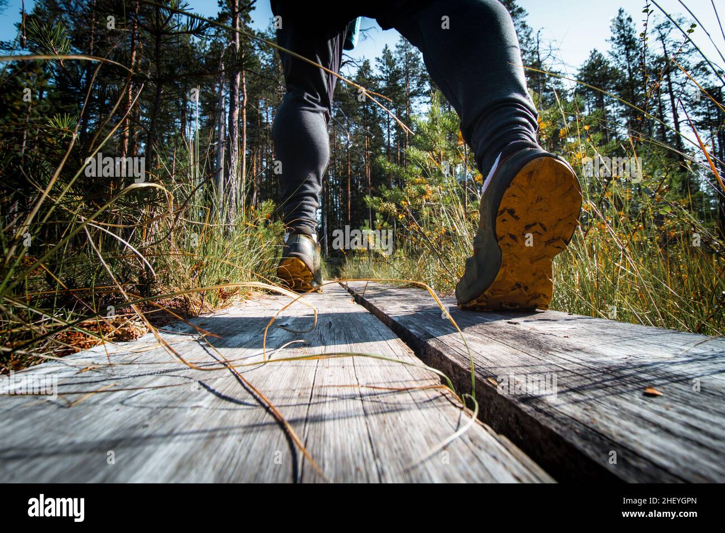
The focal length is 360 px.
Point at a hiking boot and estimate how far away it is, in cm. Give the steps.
Position in the image: (521, 232)
Edge pixels: (492, 309), (550, 154)
Span in pixels = √((550 − 492)² + (309 − 154)²) = 165 px
True span ≈ 19.0 cm
Depth = focal length × true span / span in pixels = 360 × 19.0 / 165 = 41.5 cm
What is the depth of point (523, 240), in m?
0.417
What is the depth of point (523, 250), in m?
0.419
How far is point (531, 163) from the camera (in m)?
0.386
